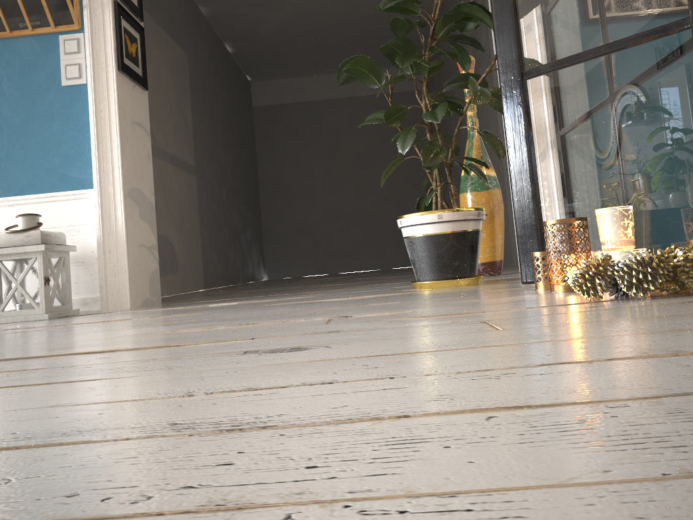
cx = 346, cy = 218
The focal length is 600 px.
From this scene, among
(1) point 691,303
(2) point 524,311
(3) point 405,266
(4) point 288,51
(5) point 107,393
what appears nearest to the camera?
(5) point 107,393

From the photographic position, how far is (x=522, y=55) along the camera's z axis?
6.16 feet

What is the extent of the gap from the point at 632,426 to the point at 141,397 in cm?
48

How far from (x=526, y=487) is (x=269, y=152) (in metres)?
8.87

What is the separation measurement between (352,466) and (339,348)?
1.69 ft

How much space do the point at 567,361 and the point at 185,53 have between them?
5.68 m

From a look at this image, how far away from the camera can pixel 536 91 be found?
1.85 m

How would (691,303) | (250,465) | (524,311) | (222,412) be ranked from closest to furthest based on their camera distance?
(250,465) → (222,412) → (691,303) → (524,311)

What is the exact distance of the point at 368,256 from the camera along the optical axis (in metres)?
8.84

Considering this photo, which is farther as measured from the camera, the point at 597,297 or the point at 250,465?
the point at 597,297

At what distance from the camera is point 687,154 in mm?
1539

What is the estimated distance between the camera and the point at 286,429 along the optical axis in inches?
18.1

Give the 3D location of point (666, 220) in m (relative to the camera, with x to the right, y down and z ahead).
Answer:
(0.84, 0.00, 1.58)

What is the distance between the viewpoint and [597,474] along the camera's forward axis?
0.32 metres

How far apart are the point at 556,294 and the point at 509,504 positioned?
1.29m

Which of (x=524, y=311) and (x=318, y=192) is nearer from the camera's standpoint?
(x=524, y=311)

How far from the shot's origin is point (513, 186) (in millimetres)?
1896

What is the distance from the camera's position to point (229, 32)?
282 inches

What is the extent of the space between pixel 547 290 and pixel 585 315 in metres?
0.66

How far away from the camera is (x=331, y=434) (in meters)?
0.44

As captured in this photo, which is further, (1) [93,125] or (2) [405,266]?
(2) [405,266]

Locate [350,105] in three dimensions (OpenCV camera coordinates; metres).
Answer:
(0.07, -1.71, 9.01)

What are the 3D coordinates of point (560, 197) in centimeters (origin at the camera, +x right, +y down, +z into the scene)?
(64, -6, 179)
